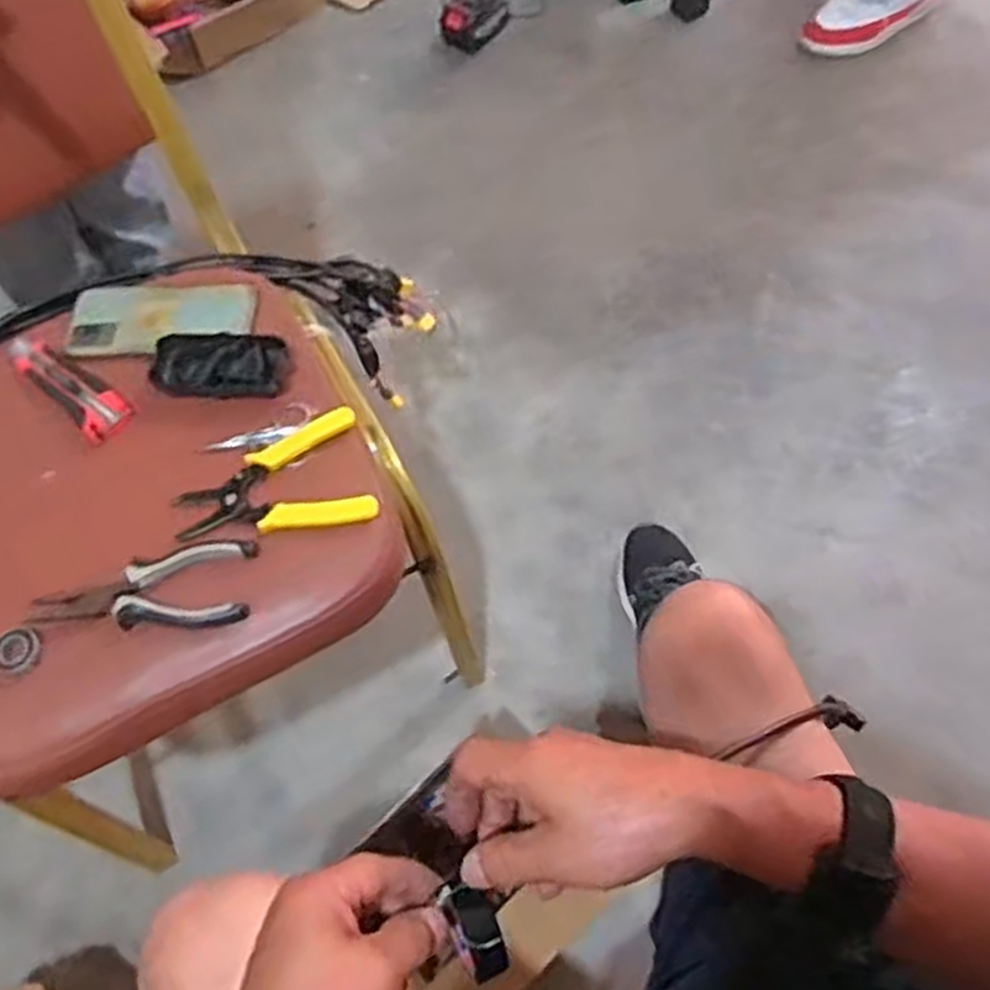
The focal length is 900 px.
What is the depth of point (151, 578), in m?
0.647
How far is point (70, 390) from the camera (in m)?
0.748
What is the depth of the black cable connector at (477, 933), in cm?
47.0
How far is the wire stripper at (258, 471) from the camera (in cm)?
69.0
